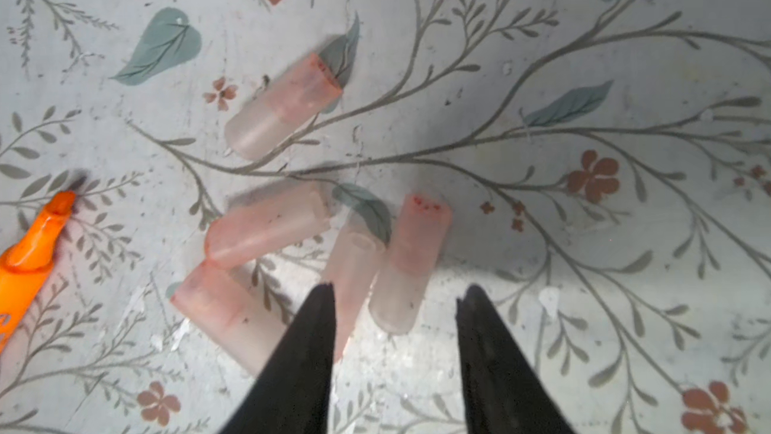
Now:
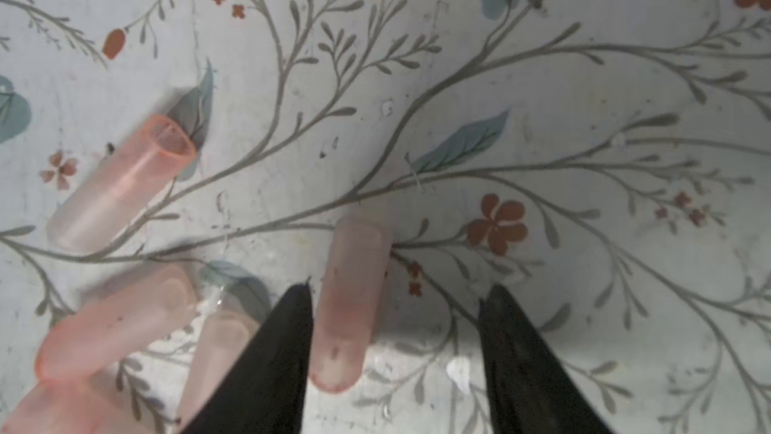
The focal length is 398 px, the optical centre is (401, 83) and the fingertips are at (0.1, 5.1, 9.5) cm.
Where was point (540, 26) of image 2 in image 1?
[646, 11]
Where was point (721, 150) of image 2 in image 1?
out of view
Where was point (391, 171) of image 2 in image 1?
[506, 122]
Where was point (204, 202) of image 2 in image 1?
[342, 133]
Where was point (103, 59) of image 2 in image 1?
[267, 4]
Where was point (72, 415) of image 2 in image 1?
[223, 296]
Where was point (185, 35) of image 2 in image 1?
out of view
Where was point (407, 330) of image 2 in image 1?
[508, 260]
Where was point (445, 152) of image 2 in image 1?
[553, 110]
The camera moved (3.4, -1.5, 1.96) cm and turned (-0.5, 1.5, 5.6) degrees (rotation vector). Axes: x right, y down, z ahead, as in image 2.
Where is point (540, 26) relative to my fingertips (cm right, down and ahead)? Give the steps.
In image 1: (646, 11)
Lens distortion: small
Without the rotation = (646, 11) rotated by (0.5, -1.5, -5.6) degrees = (624, -14)
Parallax in x = 624 − 540 = 84 px
Pixels from centre = 624 − 401 = 223 px
Depth = (focal length × move right − pixels from centre × move ahead) / parallax = (398 × 3.4 − 223 × 1.96) / 84 = (1353.2 − 437.08) / 84 = 916.12 / 84 = 10.9 cm
Right of the camera = (x − centre x) × depth / focal length = (540 − 401) × 10.9 / 398 = 3.8 cm
Down from the camera = (y − centre y) × depth / focal length = (26 − 83) × 10.9 / 398 = -1.6 cm
From the fingertips = (right, down, depth) − fingertips = (3.8, -1.6, 10.9) − (0.1, 5.1, 9.5) = (3.7, -6.7, 1.4) cm
Is that point where the fingertips would close? no
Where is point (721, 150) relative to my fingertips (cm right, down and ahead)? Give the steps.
In image 1: out of view, so can't triangulate
Estimated depth ≈ 10.4 cm
Right of the camera ≈ 8.4 cm
Down from the camera ≈ 1.6 cm
From the fingertips = (right, down, depth) − fingertips = (8.4, 1.6, 10.4) − (0.1, 5.1, 9.5) = (8.3, -3.5, 0.9) cm
Is that point where the fingertips would close? no
